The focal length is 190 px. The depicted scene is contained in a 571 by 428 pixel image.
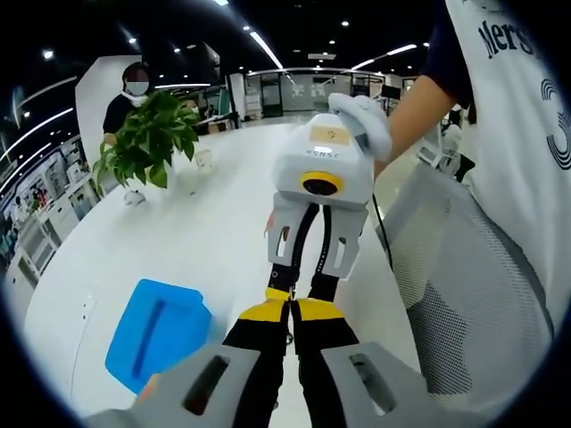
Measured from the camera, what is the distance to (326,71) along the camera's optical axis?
4.61 m

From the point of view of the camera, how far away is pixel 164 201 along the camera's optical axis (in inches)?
20.34

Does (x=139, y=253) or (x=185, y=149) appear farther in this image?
(x=185, y=149)

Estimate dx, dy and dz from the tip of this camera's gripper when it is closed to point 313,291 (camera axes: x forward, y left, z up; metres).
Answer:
(0.032, -0.017, -0.005)

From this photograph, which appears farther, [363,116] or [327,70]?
[327,70]

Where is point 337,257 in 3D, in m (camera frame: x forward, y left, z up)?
(0.151, -0.041, -0.035)

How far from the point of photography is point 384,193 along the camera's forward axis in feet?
6.91

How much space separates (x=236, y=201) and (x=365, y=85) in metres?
6.36

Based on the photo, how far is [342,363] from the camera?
0.05m

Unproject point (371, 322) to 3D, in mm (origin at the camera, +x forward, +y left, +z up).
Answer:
(203, -109, -142)

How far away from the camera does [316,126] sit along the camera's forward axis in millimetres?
111

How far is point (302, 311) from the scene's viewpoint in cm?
9.4

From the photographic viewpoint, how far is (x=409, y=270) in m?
0.26

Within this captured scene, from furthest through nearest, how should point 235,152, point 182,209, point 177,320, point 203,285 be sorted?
1. point 235,152
2. point 182,209
3. point 203,285
4. point 177,320

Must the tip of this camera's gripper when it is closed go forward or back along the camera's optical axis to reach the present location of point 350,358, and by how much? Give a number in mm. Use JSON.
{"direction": "back", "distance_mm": 67}

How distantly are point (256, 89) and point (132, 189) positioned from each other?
6115 mm

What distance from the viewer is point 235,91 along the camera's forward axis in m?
5.07

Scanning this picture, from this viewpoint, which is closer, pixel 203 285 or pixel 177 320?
pixel 177 320

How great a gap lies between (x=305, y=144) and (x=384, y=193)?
2311 millimetres

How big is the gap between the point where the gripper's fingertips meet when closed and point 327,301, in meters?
0.04

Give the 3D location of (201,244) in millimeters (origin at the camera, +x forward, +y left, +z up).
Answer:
(349, 178, -59)

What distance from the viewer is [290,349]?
0.18 m

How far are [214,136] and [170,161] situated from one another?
1.06 m

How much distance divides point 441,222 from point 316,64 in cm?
638.6

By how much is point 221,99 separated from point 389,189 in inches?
85.44

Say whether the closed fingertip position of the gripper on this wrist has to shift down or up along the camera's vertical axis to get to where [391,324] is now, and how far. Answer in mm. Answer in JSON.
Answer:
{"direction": "down", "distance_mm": 87}

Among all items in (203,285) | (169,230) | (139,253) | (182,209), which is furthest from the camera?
(182,209)
